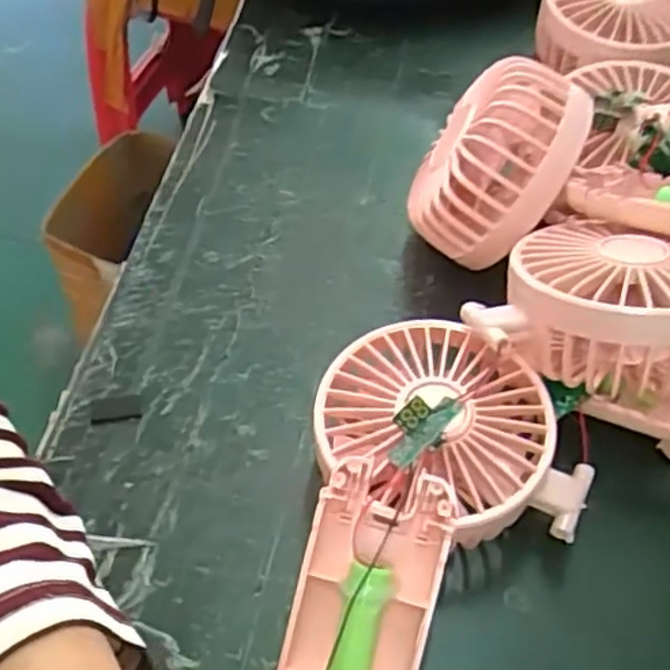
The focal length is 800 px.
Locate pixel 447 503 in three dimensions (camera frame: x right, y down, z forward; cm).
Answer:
(3.7, 5.5, 25.9)

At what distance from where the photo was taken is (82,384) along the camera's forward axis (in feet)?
1.168

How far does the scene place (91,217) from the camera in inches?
41.47

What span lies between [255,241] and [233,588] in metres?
0.178

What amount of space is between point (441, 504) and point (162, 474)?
12.8 centimetres

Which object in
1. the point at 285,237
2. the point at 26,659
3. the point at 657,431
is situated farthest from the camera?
the point at 285,237

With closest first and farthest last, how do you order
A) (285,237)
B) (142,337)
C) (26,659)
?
(26,659), (142,337), (285,237)

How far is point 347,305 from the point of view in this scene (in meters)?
0.382

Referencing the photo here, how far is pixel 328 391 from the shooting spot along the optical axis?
0.303m

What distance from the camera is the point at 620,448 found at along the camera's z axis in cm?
33.1

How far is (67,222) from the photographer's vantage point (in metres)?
1.061

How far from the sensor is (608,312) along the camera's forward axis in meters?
0.275

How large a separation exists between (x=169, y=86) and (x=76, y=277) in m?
0.582

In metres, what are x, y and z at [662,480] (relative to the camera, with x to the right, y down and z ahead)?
(0.137, 0.061, 0.333)

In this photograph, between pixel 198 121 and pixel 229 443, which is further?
pixel 198 121

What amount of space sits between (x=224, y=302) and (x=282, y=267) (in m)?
0.036

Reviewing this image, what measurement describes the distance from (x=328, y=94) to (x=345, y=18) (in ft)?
0.188

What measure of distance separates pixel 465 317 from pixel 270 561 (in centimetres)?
12.2

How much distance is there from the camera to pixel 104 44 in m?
1.106

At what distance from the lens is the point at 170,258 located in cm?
40.0

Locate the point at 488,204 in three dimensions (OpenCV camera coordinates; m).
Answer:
(0.064, -0.054, 0.339)

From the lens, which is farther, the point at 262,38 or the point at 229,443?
the point at 262,38

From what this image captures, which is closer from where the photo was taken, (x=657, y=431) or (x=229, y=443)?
(x=657, y=431)
